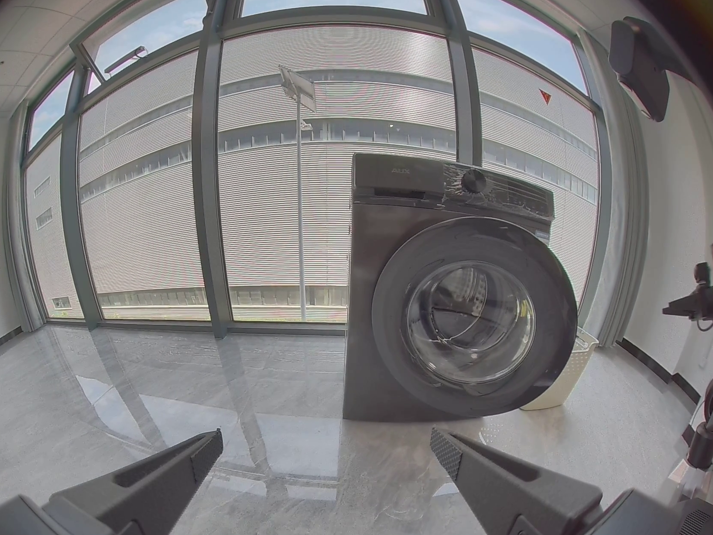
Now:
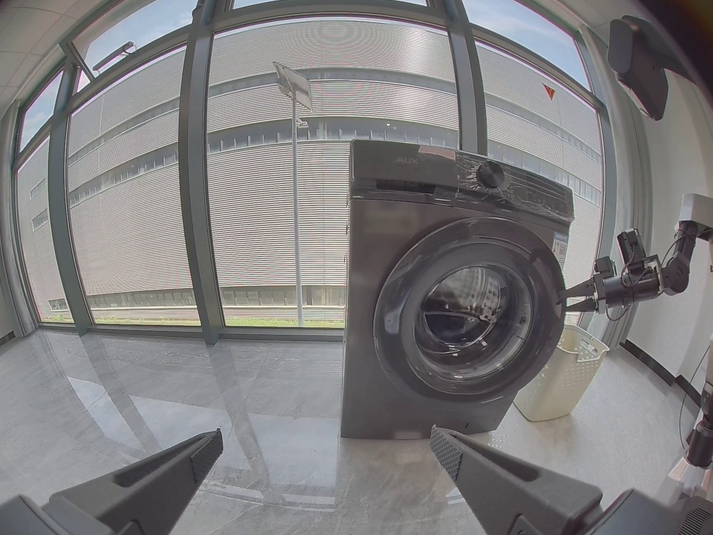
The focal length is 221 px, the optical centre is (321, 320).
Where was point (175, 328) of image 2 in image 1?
[185, 323]
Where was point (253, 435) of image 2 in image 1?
[261, 420]
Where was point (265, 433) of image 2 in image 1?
[273, 418]
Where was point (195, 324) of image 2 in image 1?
[204, 319]
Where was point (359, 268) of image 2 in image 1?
[360, 269]
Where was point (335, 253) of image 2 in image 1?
[337, 252]
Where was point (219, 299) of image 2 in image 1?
[228, 296]
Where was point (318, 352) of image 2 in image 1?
[321, 345]
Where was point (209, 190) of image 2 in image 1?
[219, 190]
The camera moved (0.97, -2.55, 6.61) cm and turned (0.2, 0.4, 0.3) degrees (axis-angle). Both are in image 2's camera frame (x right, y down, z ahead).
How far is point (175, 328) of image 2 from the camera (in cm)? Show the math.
Same point in image 1: (185, 323)
Lens distortion: too large to triangulate
Estimated depth ≈ 139.5 cm
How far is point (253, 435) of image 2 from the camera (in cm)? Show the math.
Same point in image 1: (261, 420)
Lens distortion: too large to triangulate
Estimated depth ≈ 71.4 cm
